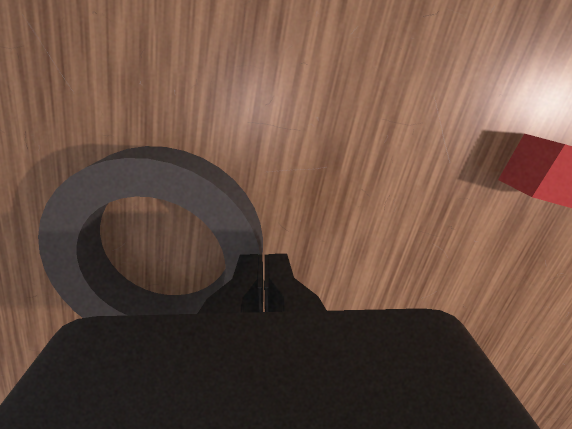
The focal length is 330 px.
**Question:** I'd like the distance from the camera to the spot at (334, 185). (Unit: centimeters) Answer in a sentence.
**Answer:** The estimated depth of the spot at (334, 185) from the camera is 17.7 centimeters.

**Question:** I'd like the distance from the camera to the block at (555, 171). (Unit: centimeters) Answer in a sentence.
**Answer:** The estimated depth of the block at (555, 171) from the camera is 15.0 centimeters.

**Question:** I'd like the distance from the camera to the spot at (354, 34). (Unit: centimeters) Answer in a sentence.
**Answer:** The estimated depth of the spot at (354, 34) from the camera is 14.7 centimeters.

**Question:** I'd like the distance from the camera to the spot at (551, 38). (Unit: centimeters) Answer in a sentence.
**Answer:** The estimated depth of the spot at (551, 38) from the camera is 15.0 centimeters.

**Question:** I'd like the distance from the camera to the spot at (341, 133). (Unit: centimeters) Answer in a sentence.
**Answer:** The estimated depth of the spot at (341, 133) from the camera is 16.5 centimeters.

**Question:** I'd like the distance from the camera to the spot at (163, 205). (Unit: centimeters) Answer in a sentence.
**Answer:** The estimated depth of the spot at (163, 205) from the camera is 17.9 centimeters.

